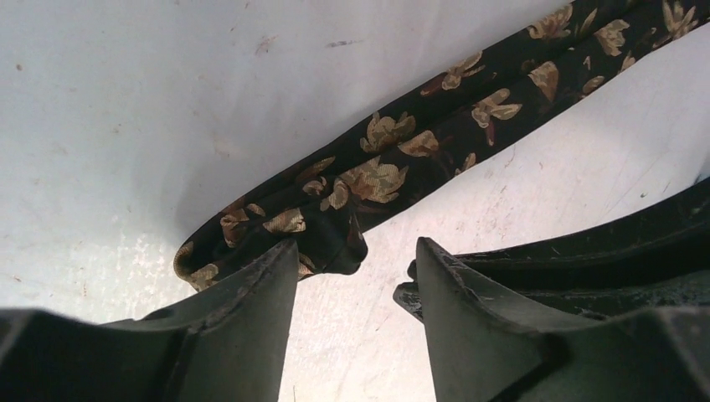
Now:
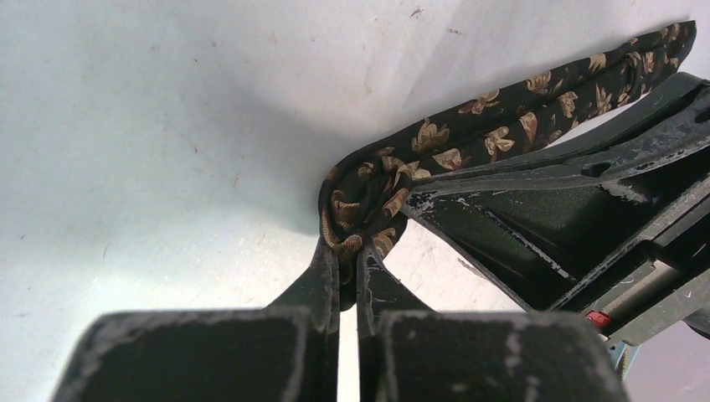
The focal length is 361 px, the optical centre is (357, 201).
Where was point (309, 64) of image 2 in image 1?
[124, 157]
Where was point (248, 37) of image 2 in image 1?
[24, 158]
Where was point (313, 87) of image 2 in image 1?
[141, 177]
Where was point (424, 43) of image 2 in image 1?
[291, 75]
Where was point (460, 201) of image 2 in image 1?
moved
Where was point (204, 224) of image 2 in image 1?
hidden
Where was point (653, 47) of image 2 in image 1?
out of view
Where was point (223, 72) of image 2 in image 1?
[9, 202]
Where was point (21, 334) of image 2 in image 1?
out of view
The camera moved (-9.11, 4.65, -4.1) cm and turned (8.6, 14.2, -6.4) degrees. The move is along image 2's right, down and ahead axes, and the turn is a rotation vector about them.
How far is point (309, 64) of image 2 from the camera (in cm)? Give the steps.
In image 1: (124, 157)
Lens distortion: small
Corrected for the turn = (124, 157) rotated by (-8.6, -14.2, 6.4) degrees = (-20, 171)
Shift in x = -20 − 309 = -329 px
Pixels from centre = -20 − 357 = -377 px
Depth = (focal length × move right − pixels from centre × move ahead) ÷ shift = (361 × (-9.11) − (-377) × (-4.1)) ÷ (-329) = (-3288.71 − 1545.7) ÷ (-329) = -4834.41 ÷ (-329) = 14.7 cm
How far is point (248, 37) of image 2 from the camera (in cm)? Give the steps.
In image 1: (24, 158)
Lens distortion: small
Corrected for the turn = (24, 158) rotated by (-8.6, -14.2, 6.4) degrees = (-179, 153)
Shift in x = -179 − 248 = -427 px
Pixels from centre = -179 − 357 = -536 px
Depth = (focal length × move right − pixels from centre × move ahead) ÷ shift = (361 × (-9.11) − (-536) × (-4.1)) ÷ (-427) = (-3288.71 − 2197.6) ÷ (-427) = -5486.31 ÷ (-427) = 12.8 cm
